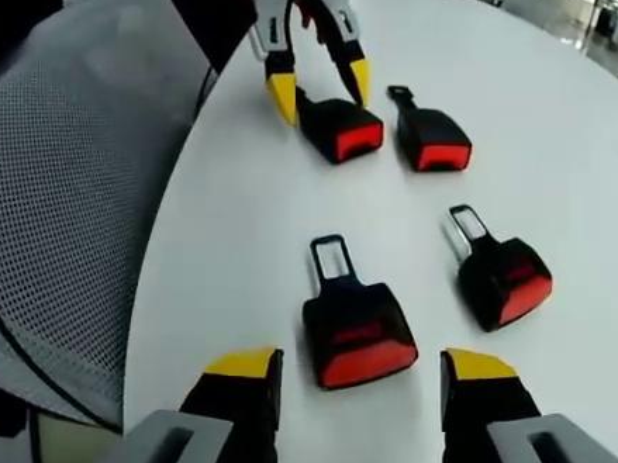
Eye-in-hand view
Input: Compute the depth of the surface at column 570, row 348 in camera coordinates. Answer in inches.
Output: Maybe 5.0 in.
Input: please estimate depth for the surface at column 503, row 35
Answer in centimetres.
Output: Close to 55.4 cm.
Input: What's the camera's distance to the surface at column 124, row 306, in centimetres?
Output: It's roughly 18.8 cm from the lens.
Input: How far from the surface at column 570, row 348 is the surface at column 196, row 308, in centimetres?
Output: Best guess: 24.1 cm.
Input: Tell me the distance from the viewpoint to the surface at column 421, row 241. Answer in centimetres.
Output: It's roughly 19.0 cm from the lens.
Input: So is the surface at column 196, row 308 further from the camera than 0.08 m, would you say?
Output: Yes.
